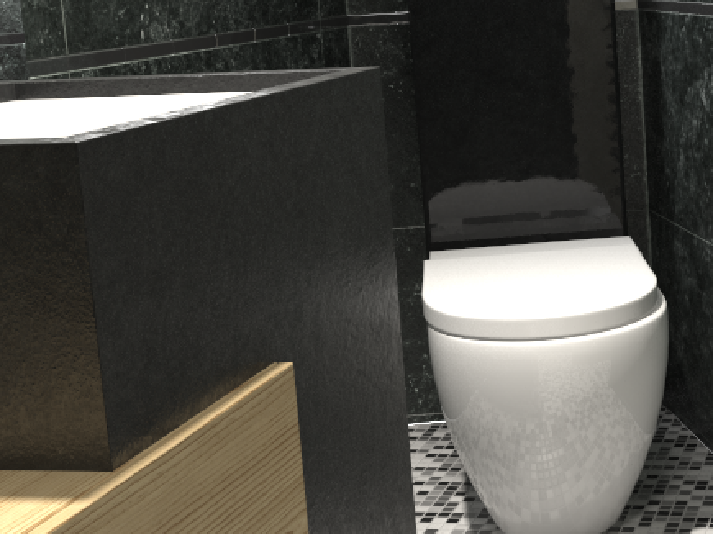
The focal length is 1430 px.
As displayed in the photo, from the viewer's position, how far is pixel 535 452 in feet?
9.10

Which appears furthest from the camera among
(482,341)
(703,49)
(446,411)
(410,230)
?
(410,230)

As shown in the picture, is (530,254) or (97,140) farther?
(530,254)

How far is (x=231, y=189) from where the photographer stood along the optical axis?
1706 millimetres

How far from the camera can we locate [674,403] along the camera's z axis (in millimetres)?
3658

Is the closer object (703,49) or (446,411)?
(446,411)

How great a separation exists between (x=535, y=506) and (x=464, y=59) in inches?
43.6

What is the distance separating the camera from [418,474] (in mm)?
3485

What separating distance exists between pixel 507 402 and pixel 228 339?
113 centimetres

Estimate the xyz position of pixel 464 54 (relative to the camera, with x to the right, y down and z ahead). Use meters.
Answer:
(0.25, -0.50, 3.40)

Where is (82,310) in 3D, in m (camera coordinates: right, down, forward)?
(-0.25, 0.04, 1.45)

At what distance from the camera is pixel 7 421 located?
1512 mm

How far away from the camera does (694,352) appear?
343cm

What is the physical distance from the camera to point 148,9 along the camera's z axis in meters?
2.76

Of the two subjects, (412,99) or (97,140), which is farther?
(412,99)

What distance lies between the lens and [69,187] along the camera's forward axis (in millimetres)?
1429

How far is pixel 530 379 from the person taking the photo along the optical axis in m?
2.69

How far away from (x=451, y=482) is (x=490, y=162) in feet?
2.48

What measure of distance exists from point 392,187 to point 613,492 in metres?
1.15

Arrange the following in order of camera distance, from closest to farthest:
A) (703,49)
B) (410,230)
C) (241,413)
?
(241,413) < (703,49) < (410,230)

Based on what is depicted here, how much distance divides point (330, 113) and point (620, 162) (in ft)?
5.30

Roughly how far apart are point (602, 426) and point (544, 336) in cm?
23

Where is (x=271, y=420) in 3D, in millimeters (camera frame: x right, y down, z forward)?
(-94, 177, 1750)
